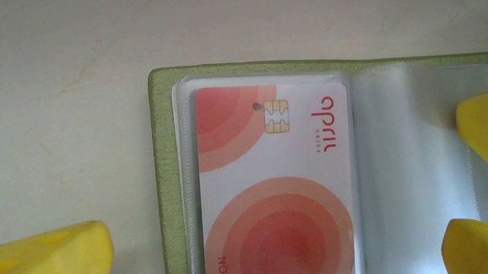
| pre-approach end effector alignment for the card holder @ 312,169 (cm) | right by 1.4; up by 0.1 |
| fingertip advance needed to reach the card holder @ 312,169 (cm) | 3.1 |
